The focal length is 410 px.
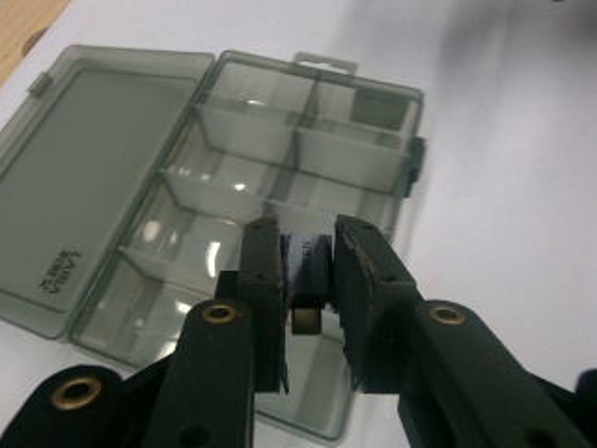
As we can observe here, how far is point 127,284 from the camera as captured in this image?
0.730 ft

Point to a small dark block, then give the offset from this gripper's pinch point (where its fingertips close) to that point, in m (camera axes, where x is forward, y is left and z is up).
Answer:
(308, 273), offset (-0.021, 0.000, -0.004)

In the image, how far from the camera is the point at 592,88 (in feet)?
0.989

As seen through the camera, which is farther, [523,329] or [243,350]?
[523,329]

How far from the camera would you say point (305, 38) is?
0.324 meters

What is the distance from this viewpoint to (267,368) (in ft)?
0.255

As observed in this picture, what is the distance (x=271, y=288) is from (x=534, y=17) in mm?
367

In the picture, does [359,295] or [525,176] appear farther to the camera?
[525,176]

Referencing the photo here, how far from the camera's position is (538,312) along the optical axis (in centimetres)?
23.2

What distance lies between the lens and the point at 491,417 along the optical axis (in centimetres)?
5.0

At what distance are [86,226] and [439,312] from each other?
23.2 cm

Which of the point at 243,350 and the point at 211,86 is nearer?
the point at 243,350

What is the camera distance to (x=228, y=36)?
0.324 metres

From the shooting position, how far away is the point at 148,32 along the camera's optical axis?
1.070 feet

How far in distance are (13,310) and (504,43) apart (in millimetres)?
381

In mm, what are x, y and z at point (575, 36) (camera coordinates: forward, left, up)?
(324, -212, 144)

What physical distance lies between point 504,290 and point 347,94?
14.9cm

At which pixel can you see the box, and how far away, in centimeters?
(250, 140), 25.4 centimeters

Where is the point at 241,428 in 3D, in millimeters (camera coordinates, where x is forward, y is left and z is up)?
(47, 7, -24)
